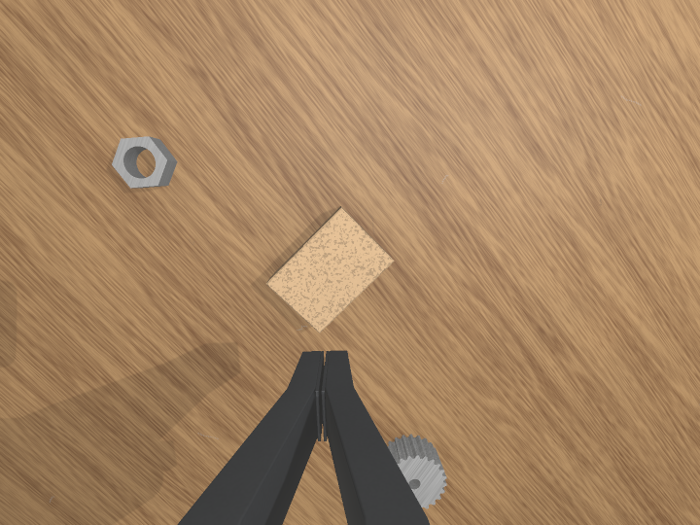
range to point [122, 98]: 8.2 in
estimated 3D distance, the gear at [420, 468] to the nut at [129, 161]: 9.9 in
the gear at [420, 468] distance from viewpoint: 9.4 in
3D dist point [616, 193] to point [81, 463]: 15.1 in
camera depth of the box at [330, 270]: 8.3 in
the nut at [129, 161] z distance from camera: 8.2 in
